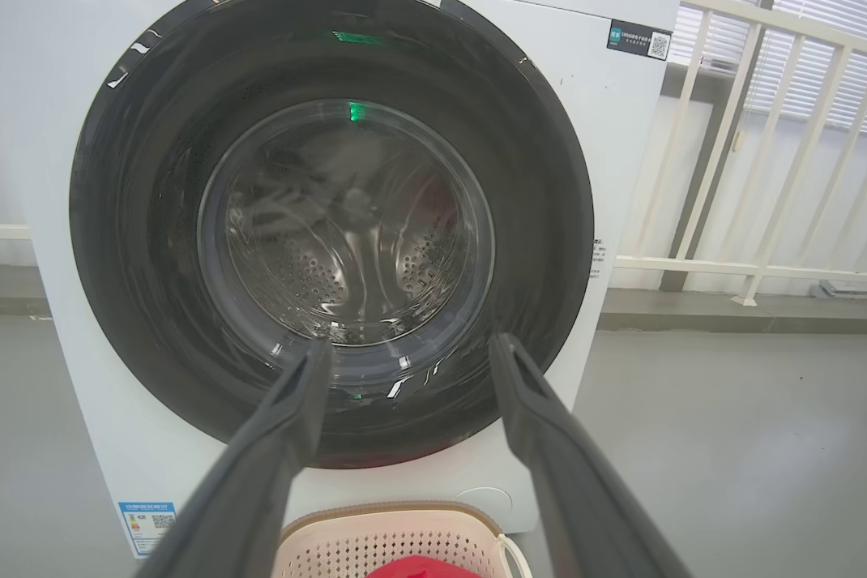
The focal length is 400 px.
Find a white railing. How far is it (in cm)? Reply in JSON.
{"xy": [753, 267], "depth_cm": 156.7}
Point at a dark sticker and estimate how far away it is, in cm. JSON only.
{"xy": [638, 40], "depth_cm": 38.0}
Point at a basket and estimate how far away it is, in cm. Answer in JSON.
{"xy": [347, 540], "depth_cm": 51.3}
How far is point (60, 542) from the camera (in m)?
0.533
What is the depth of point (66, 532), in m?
0.548
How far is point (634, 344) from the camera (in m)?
1.434
